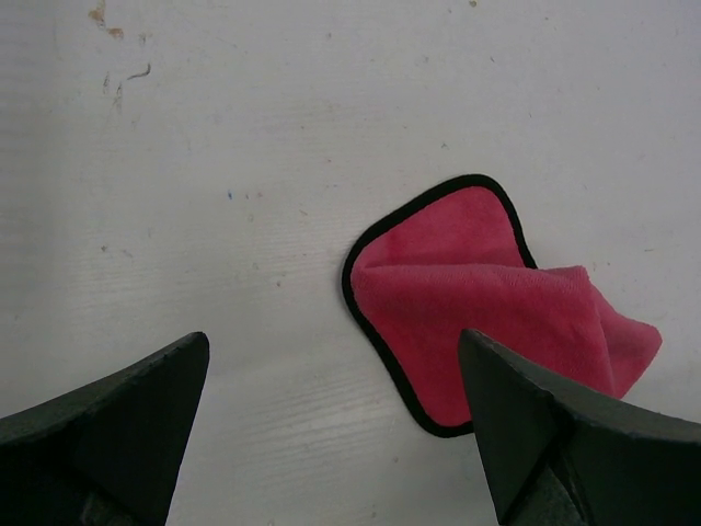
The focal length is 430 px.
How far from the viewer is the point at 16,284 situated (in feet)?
0.745

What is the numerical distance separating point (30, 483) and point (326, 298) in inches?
8.44

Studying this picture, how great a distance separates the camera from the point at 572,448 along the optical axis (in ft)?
0.244

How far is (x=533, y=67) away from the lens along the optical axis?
34.8 centimetres

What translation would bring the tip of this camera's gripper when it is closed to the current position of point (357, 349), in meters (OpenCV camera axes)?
(0.008, 0.029, 0.131)

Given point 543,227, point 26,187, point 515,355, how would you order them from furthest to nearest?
point 543,227, point 26,187, point 515,355

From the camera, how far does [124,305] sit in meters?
0.242

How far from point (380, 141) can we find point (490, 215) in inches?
3.84

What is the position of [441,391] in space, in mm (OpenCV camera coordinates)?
(57, 84, 288)

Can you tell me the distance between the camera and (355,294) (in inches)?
10.55

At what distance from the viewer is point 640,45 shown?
0.388 m

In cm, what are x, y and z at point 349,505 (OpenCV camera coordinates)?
(-0.5, 15.1, 26.8)

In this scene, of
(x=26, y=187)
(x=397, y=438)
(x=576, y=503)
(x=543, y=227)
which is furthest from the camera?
(x=543, y=227)

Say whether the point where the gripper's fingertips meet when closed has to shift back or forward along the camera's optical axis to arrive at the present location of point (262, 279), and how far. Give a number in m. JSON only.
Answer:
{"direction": "forward", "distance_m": 0.118}

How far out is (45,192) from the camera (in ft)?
0.773

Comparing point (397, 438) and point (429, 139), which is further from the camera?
point (429, 139)

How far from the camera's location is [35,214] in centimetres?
23.3

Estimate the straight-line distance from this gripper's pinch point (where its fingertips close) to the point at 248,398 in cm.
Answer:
13.4

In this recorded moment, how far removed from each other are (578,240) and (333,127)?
0.707ft

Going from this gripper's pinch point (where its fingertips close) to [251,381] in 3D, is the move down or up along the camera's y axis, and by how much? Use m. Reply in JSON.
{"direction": "down", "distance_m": 0.045}

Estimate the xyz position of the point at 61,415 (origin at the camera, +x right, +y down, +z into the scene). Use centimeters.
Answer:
(-5.4, 2.7, 7.7)

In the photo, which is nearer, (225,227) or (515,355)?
(515,355)

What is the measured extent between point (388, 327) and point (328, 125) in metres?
0.141

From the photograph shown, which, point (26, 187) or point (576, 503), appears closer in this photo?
point (576, 503)

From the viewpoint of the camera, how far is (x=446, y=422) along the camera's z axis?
289 millimetres

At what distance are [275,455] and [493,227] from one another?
0.216 meters

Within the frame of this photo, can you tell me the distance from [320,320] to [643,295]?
279 mm
